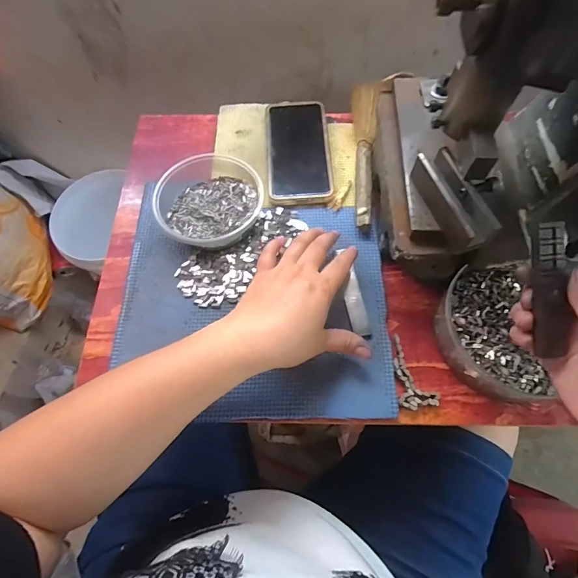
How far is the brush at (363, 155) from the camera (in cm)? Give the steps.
Edges: (367, 83), (357, 227)
Actual size across the line of sight ≈ 17.5 cm
Size in the image = √((367 − 357)² + (227 − 83)²) = 144 px
Focal length ≈ 360 px
Distance from the camera = focal length × actual size / size in the image = 360 × 17.5 / 144 = 43.8 cm
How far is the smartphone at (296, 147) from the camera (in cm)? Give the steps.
Edges: (299, 102), (302, 204)
Actual size across the line of sight ≈ 12.5 cm
Size in the image = √((302 − 299)² + (204 − 102)²) = 102 px
Distance from the camera = focal length × actual size / size in the image = 360 × 12.5 / 102 = 44.1 cm
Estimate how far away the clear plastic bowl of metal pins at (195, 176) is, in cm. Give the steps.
Edges: (152, 201), (263, 201)
Actual size across the line of sight ≈ 12.1 cm
Size in the image = 263 − 152 = 111 px
Distance from the camera = focal length × actual size / size in the image = 360 × 12.1 / 111 = 39.2 cm
